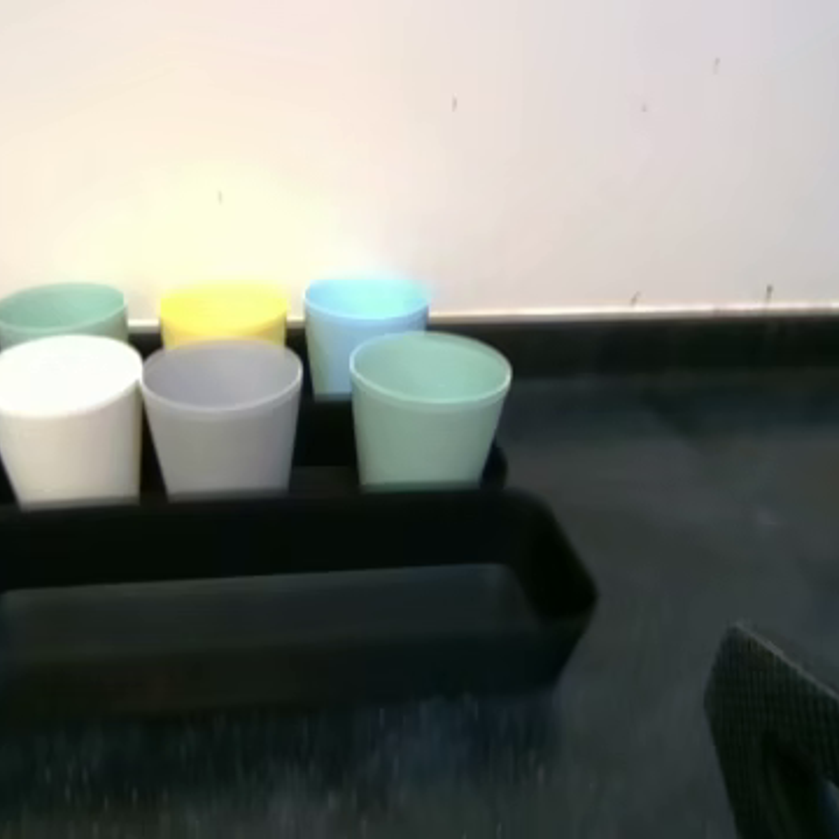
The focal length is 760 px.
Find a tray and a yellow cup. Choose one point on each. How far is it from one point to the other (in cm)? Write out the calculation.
Tray: at (383, 595), depth ≈ 35.0 cm
Yellow cup: at (248, 318), depth ≈ 43.5 cm
Difference in the image plane ≈ 15.6 cm
Depth difference = 43.5 − 35.0 = 8.5 cm
Straight-line distance = √(difference in the image plane² + depth difference²) = √(15.6² + 8.5²) = 17.8 cm
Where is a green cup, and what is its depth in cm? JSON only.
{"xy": [429, 376], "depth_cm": 38.7}
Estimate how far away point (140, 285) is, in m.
0.484
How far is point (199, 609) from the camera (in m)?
0.341
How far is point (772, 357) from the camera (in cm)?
54.3
